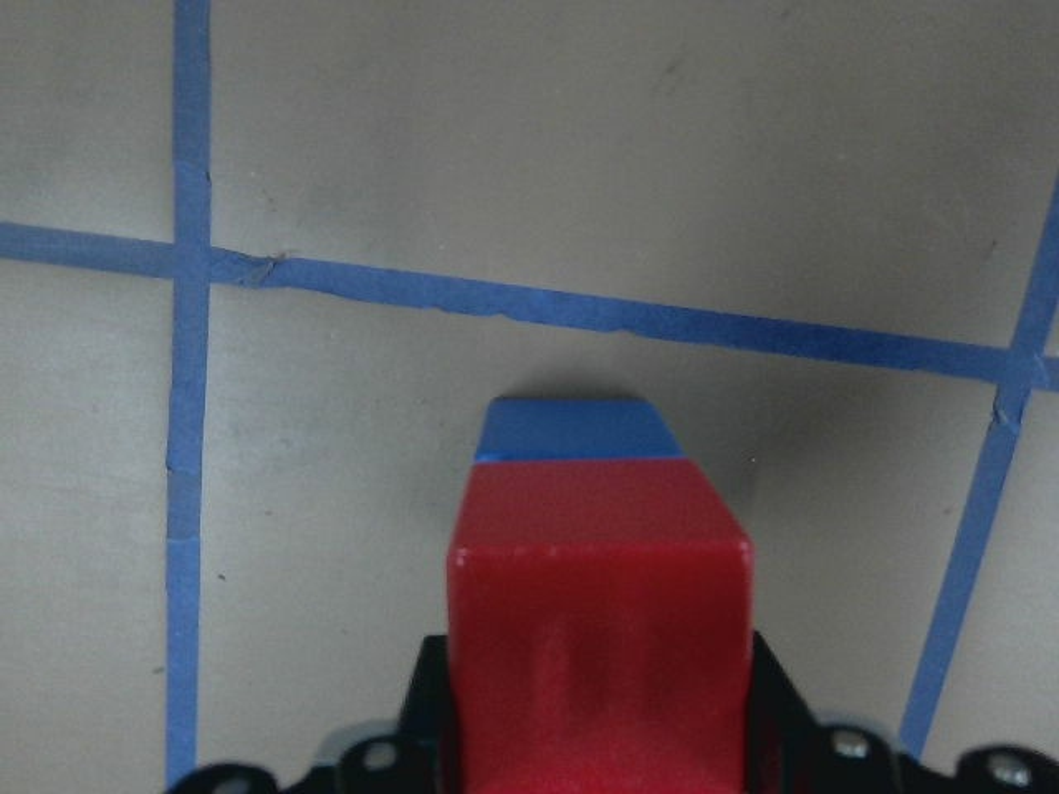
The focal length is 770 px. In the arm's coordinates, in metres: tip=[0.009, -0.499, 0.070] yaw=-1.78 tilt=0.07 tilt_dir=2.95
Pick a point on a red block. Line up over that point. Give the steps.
Red block: pixel (601, 571)
Going straight down, the gripper lands at: (589, 673)
Error right in the image ≈ 0.000 m
Error up in the image ≈ 0.035 m
Image right, in the arm's axes = (cos(yaw), sin(yaw)) = (cos(-1.78), sin(-1.78)) = (-0.208, -0.978)
Image up, in the arm's axes = (-sin(yaw), cos(yaw)) = (0.978, -0.208)
Move = error right × image right + error up × image up = 0.000 × (-0.208, -0.978) + 0.035 × (0.978, -0.208) = (0.034, -0.007) m
New position = tip + move = (0.009, -0.499) + (0.034, -0.007) = (0.043, -0.506) m
Distance to move = √(0.034² + (-0.007)²) = 0.035 m
Lined up to begin with (within 0.02 m)? 0.035 ≥ 0.02, so no
